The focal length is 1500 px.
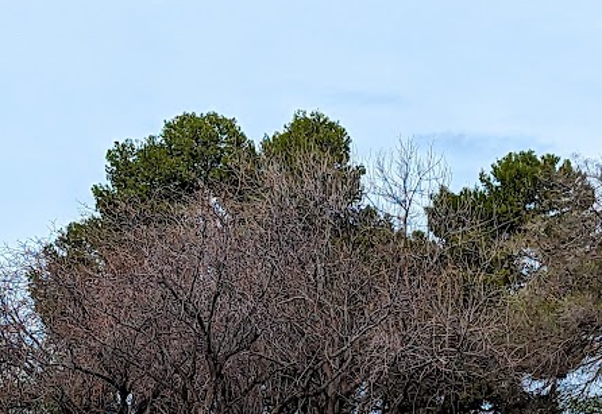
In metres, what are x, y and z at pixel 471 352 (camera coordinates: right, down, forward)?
(4.84, 4.14, 42.42)

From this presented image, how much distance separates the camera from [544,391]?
50198 millimetres

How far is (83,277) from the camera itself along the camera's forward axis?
144ft

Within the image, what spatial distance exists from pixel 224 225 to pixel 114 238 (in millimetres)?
6826

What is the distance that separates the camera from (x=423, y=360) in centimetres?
4122

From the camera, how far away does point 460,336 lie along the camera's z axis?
1662 inches

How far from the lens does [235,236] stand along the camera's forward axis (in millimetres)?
41669

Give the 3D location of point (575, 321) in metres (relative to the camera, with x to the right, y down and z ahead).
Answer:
(7.60, 3.18, 41.52)

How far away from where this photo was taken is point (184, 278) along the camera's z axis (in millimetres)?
40228

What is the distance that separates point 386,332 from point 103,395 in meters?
9.38

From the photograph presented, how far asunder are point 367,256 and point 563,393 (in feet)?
25.8

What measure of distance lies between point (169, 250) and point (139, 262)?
2160 millimetres

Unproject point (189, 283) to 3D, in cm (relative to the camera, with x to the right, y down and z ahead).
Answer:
(-299, 207, 4010)

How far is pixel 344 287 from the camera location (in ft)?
136

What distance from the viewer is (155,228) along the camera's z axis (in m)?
45.4

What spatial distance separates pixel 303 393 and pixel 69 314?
22.8ft

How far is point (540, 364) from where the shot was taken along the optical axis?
1699 inches

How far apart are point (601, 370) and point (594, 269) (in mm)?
2890
